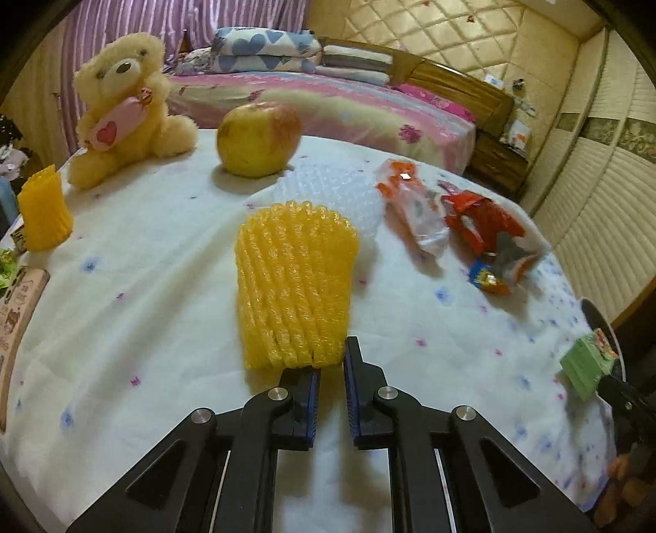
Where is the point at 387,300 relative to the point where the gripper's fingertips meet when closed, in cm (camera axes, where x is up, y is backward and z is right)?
(2.1, -4.9, 3.9)

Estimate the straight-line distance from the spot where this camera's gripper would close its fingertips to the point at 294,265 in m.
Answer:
0.051

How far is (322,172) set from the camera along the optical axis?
0.179 m

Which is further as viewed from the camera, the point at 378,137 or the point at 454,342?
the point at 378,137

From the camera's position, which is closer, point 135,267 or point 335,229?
point 335,229

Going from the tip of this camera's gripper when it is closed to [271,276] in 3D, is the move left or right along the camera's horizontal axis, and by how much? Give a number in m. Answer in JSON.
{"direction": "left", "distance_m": 0.025}

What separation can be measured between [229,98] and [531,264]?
1103 millimetres

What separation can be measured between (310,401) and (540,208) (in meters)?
2.171

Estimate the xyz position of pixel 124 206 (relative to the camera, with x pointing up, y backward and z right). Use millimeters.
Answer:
(79, -193, -219)

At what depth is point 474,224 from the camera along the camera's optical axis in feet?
0.708

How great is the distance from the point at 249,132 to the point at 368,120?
53.6cm

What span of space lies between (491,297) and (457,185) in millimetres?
237

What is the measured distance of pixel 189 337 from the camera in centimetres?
12.9

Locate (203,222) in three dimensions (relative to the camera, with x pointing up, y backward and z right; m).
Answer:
(0.051, -0.194, -0.110)

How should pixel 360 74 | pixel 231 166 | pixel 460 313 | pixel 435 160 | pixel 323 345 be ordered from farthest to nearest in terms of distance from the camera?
pixel 360 74 → pixel 435 160 → pixel 231 166 → pixel 460 313 → pixel 323 345

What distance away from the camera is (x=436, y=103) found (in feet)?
4.997

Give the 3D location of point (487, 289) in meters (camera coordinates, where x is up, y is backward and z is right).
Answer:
(-0.007, -0.206, 0.143)

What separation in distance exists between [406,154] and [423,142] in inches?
2.54

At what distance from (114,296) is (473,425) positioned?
212mm

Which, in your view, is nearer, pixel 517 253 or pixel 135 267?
pixel 135 267

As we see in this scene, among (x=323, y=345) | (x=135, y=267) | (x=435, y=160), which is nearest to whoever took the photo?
(x=323, y=345)

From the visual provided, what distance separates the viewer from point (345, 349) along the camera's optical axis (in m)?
0.102

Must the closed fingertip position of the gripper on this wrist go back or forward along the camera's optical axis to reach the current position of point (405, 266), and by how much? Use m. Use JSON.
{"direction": "forward", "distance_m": 0.078}

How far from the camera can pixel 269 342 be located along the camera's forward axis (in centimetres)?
9.3

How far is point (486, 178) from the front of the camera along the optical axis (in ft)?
6.193

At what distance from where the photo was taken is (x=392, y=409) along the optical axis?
68 millimetres

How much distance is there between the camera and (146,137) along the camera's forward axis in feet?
0.766
